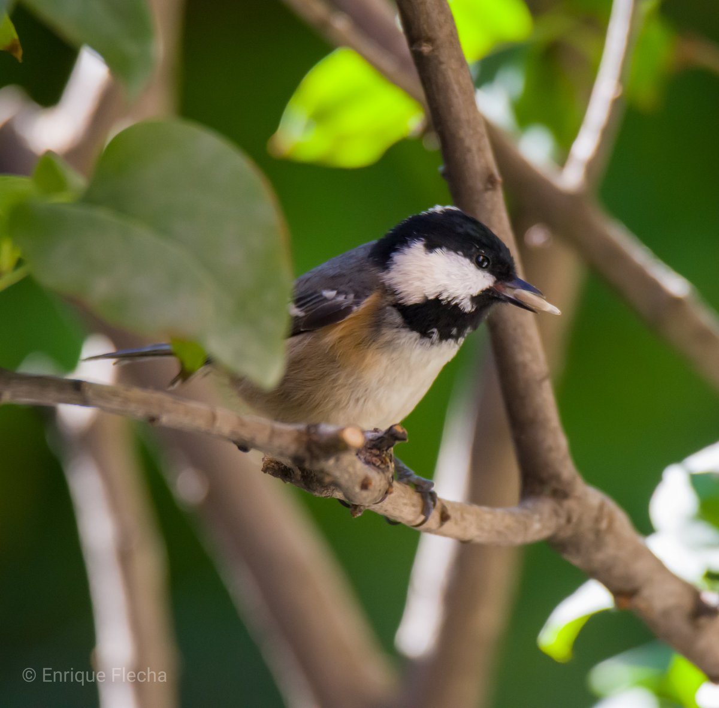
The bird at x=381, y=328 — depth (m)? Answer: 0.208
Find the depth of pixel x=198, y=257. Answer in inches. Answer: 4.9
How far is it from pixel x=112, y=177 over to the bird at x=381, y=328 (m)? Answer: 0.087
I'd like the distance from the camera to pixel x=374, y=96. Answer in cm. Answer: 23.8
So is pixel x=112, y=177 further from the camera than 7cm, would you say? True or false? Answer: true
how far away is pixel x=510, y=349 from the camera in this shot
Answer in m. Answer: 0.189
